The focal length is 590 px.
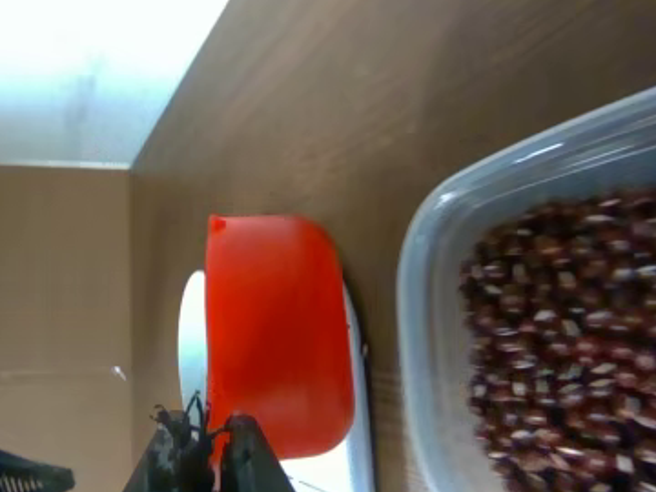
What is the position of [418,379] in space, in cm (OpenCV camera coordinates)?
(3.0, 4.6, 21.2)

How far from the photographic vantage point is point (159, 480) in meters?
0.068

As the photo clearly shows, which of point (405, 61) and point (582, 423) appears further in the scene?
point (405, 61)

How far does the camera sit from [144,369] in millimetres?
1021

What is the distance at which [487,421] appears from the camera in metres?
0.207

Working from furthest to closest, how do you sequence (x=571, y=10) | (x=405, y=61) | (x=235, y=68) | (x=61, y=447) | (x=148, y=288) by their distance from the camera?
1. (x=61, y=447)
2. (x=148, y=288)
3. (x=235, y=68)
4. (x=405, y=61)
5. (x=571, y=10)

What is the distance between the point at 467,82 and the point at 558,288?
14.8 centimetres

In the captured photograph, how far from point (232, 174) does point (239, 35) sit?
5.68 inches

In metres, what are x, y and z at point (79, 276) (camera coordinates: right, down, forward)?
(-0.498, 0.062, 1.126)

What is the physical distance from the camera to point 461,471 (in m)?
0.203

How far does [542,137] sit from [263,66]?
1.353 feet

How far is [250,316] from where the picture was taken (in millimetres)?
123

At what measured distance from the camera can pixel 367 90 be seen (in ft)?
1.258

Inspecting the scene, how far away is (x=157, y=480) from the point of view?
0.223 feet

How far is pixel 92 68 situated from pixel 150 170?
0.284 m

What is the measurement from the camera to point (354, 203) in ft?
1.297

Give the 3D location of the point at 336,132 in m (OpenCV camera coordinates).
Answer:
(0.004, -0.080, 0.419)

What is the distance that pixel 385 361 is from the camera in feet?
1.193

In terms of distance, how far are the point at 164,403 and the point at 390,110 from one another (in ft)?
2.217

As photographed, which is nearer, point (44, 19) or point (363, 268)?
point (363, 268)

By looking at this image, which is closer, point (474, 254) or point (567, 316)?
point (567, 316)

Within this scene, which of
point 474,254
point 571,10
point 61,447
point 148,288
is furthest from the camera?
point 61,447

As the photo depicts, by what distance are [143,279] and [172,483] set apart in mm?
1035
